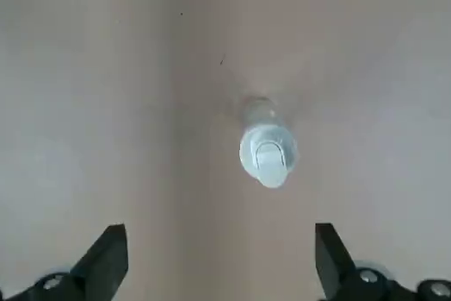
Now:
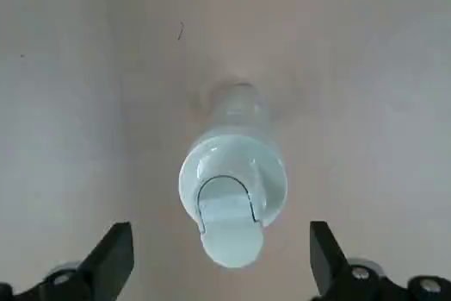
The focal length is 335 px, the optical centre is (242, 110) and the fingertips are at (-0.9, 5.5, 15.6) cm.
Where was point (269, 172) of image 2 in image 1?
[290, 147]
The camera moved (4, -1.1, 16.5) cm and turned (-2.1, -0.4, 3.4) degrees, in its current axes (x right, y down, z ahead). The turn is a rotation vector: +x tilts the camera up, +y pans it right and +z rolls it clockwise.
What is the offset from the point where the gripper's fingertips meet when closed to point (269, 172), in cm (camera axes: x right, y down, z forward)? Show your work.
In image 1: (290, 147)
Lens distortion: small
With the camera's turn undone = (290, 147) rotated by (2.1, 0.4, -3.4) degrees = (294, 132)
Disparity in y = 132 - 172 = -40 px
Pixels from centre = 132 - 110 = 22 px
Depth = (focal length * move down - pixels from centre * move ahead) / disparity = (335 * (-1.1) - 22 * 16.5) / (-40) = (-368.5 - 363) / (-40) = -731.5 / (-40) = 18.3 cm
Right of the camera = (x - centre x) * depth / focal length = (269 - 242) * 18.3 / 335 = 1.5 cm
Down from the camera = (y - centre y) * depth / focal length = (172 - 110) * 18.3 / 335 = 3.4 cm
From the fingertips = (right, down, depth) - fingertips = (1.5, 3.4, 18.3) - (-0.9, 5.5, 15.6) = (2.4, -2.1, 2.7) cm
Between the fingers? no
